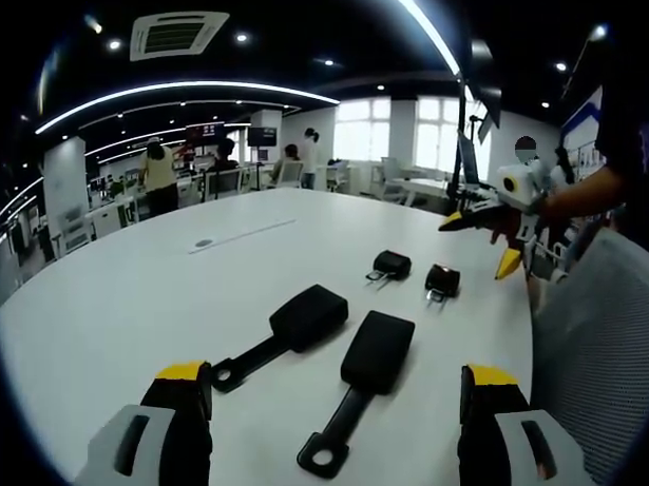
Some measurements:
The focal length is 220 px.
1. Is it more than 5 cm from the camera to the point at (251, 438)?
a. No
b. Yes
b
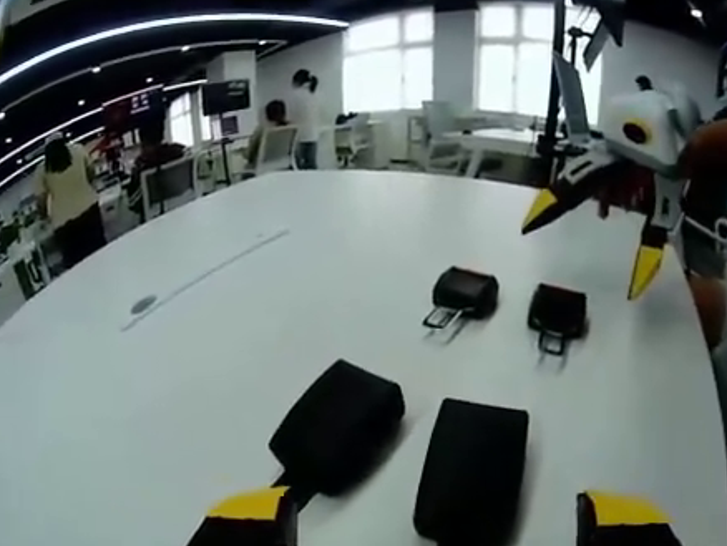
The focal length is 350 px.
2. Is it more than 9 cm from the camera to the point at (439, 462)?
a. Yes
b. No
a
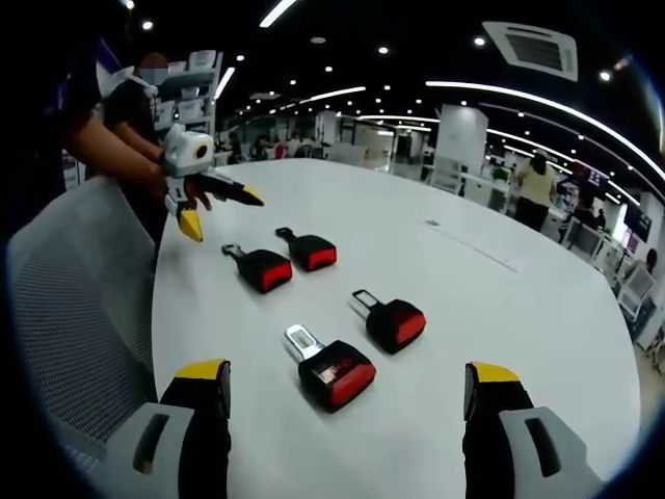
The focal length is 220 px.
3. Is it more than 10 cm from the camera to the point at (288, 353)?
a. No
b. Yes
b
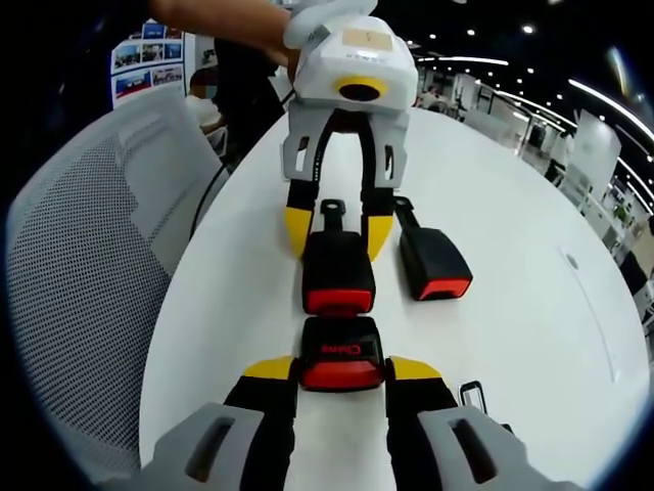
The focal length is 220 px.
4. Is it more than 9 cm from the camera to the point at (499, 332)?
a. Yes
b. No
a
